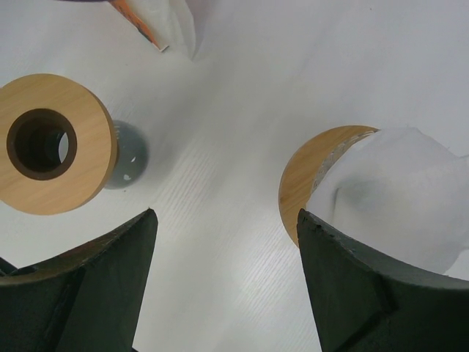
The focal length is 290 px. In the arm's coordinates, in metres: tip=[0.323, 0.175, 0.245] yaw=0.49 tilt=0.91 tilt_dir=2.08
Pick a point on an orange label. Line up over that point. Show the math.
Orange label: pixel (130, 17)
Spot straight below the gripper: (232, 199)
Offset right in the image ≈ -0.127 m
Offset up in the image ≈ 0.224 m
Image right, in the arm's axes = (cos(yaw), sin(yaw)) = (cos(0.49), sin(0.49)) = (0.882, 0.471)
Image up, in the arm's axes = (-sin(yaw), cos(yaw)) = (-0.471, 0.882)
Move = offset right * image right + offset up * image up = -0.127 * (0.882, 0.471) + 0.224 * (-0.471, 0.882) = (-0.218, 0.138) m
Goal = tip + move = (0.323, 0.175) + (-0.218, 0.138) = (0.105, 0.313) m
Distance to move = sqrt((-0.218)^2 + 0.138^2) = 0.258 m
Lined up before moving (within 0.02 m)? 0.258 >= 0.02, so no
